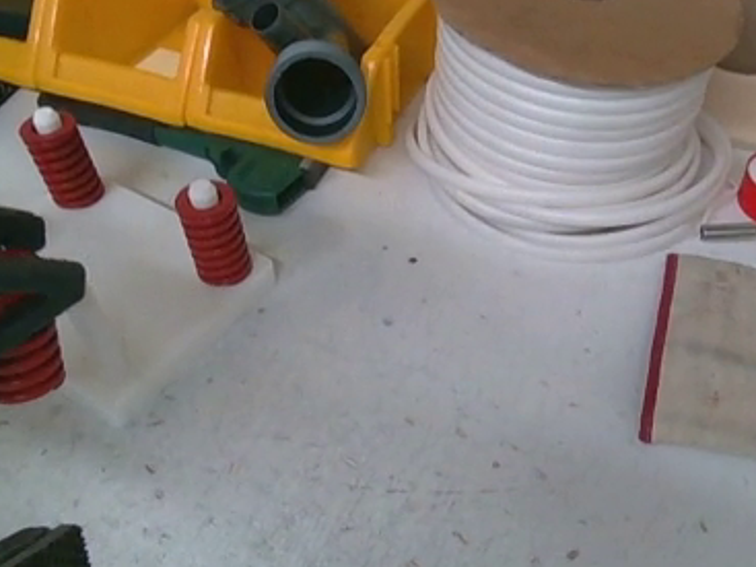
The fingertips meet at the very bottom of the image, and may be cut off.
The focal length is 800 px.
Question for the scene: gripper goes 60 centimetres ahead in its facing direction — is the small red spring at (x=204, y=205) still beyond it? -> nope
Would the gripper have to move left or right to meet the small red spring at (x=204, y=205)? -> left
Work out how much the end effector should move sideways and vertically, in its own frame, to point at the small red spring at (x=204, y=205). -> left 12.9 centimetres, down 7.2 centimetres
